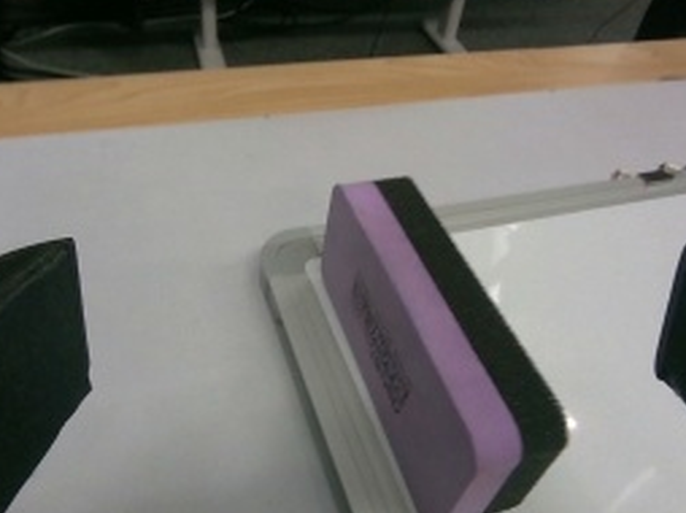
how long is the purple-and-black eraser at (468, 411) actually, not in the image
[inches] About 4.2 inches.
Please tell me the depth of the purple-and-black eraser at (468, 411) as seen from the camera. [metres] Roughly 0.143 metres from the viewpoint.
